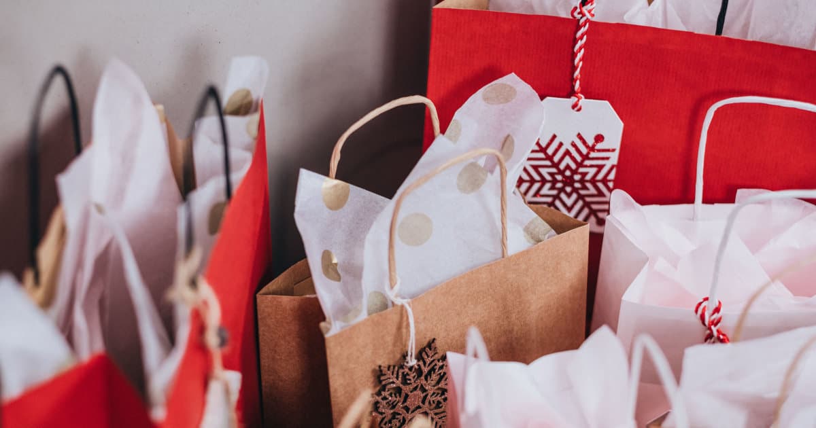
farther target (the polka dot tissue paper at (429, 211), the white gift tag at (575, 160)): the white gift tag
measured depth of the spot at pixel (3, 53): 44.2 centimetres
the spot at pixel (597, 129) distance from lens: 62.9 centimetres
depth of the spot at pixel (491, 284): 53.6 centimetres
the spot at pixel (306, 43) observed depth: 61.1 centimetres
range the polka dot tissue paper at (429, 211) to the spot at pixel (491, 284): 6.3 centimetres
